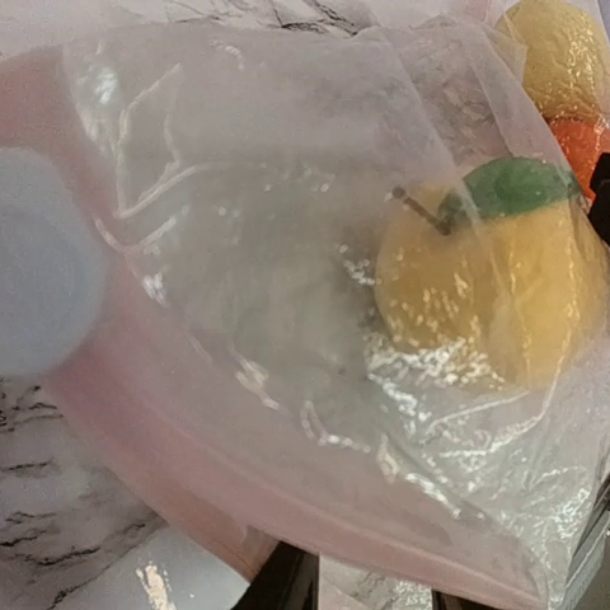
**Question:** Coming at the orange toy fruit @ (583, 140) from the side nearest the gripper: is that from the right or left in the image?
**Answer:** left

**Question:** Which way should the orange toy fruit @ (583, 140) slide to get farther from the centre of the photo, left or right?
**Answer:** right

